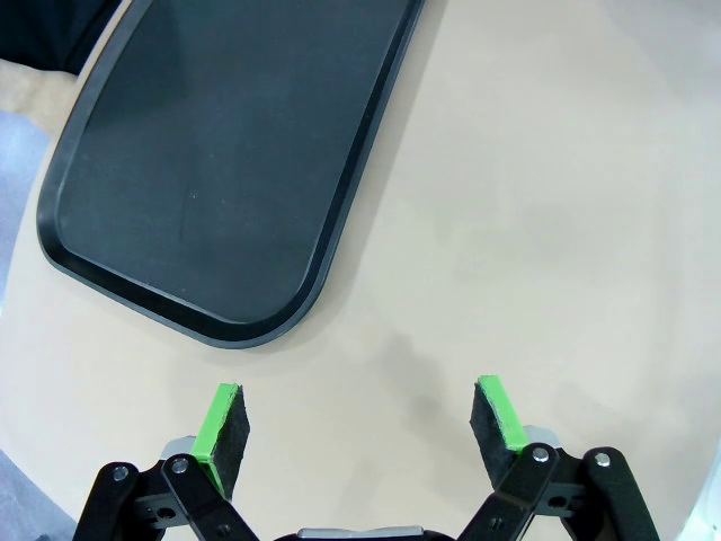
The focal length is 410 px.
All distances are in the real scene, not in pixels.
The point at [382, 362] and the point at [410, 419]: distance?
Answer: About 3.7 centimetres
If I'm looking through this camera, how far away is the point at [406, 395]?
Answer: About 22.4 centimetres
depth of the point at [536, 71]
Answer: About 22.8 centimetres
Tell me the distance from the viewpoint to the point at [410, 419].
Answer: About 22.3 centimetres
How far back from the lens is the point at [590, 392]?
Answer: About 20.8 centimetres
